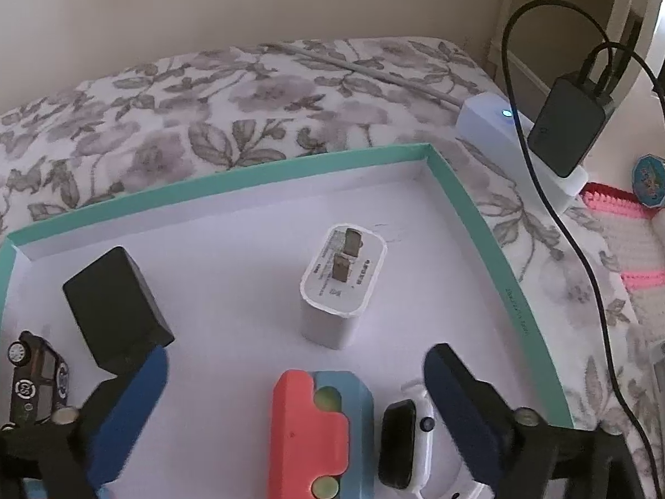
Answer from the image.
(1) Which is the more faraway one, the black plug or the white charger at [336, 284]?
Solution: black plug
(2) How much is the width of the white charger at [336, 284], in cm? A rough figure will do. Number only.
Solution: 3
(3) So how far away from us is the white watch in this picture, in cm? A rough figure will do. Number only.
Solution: 11
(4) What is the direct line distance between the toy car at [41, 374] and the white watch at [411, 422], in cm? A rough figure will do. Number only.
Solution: 17
